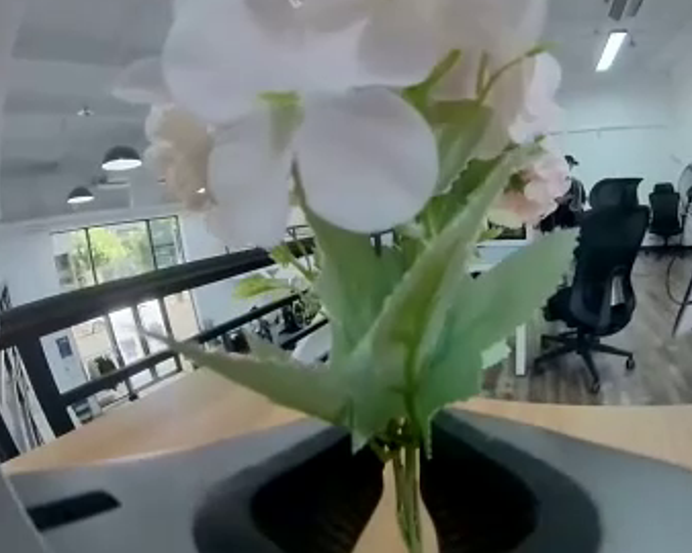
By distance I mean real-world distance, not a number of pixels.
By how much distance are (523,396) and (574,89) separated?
5.275 meters

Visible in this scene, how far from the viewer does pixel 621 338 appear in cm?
166.6

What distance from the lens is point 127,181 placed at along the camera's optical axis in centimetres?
583.5

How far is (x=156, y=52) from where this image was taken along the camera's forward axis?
3.245 m

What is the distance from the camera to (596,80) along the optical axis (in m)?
3.483

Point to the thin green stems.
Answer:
(410, 525)

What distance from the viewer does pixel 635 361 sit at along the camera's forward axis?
137.7cm

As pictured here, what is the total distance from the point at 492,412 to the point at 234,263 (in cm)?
92.0

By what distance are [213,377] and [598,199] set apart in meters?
1.688

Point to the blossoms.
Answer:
(365, 48)

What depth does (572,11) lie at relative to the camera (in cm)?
236.8

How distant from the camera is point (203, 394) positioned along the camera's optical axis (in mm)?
690

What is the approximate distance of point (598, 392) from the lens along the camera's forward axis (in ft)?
4.179

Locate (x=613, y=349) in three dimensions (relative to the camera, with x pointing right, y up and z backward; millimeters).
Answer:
(1609, -481, -1441)

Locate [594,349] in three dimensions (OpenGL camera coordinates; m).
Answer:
(1.497, -0.476, -1.494)
